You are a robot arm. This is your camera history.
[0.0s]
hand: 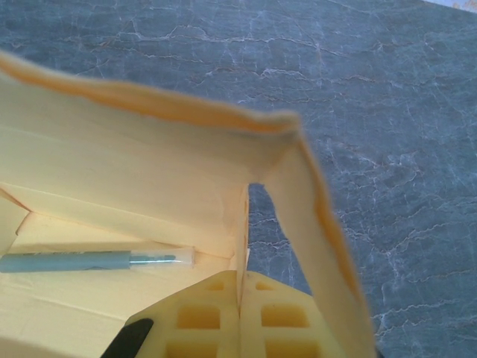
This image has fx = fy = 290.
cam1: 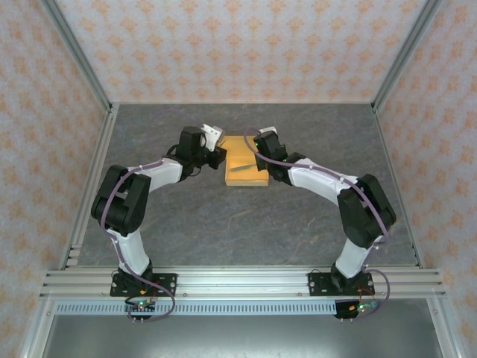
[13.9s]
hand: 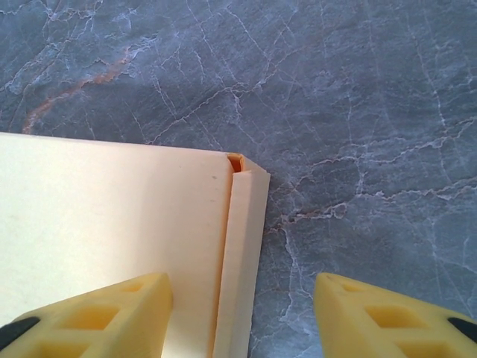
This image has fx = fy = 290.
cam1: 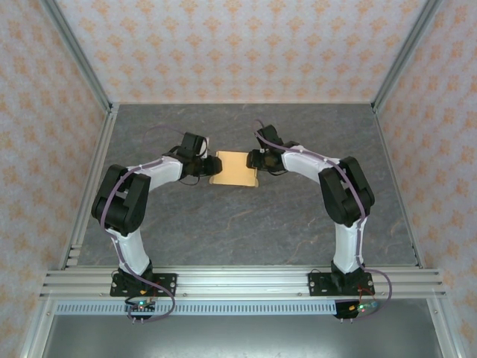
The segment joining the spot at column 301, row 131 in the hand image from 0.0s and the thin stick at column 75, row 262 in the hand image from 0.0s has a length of 19.0 centimetres.
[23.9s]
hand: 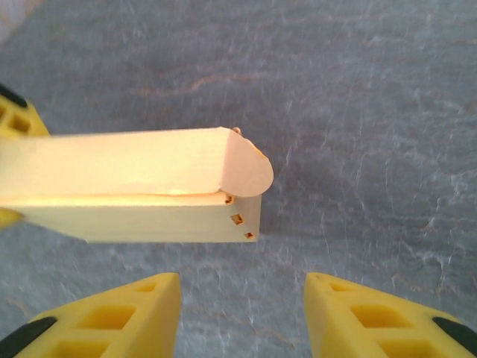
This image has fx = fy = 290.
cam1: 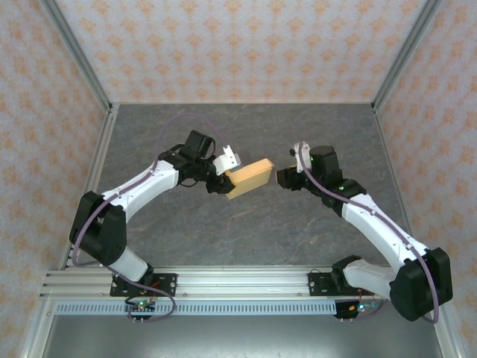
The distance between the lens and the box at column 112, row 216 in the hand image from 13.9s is 10.1 centimetres.
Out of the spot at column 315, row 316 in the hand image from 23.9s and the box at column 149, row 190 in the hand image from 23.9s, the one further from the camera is the box at column 149, row 190 in the hand image from 23.9s.
